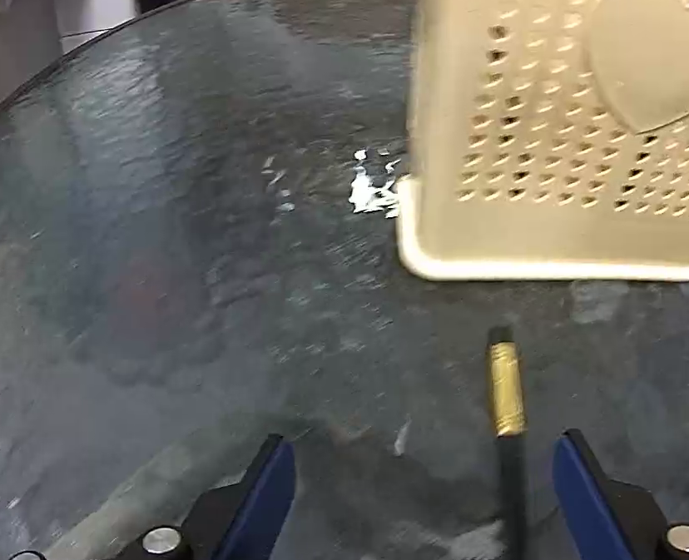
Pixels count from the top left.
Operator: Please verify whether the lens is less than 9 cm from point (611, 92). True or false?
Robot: False.
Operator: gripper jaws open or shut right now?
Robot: open
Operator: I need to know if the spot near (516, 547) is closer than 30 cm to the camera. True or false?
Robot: True.
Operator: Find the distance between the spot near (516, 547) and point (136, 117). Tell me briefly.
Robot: Estimated: 29 cm.
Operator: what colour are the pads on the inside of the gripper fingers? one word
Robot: Blue
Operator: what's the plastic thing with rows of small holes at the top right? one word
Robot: Basket
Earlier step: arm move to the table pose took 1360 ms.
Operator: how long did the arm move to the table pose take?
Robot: The move to the table pose took 1360 ms.
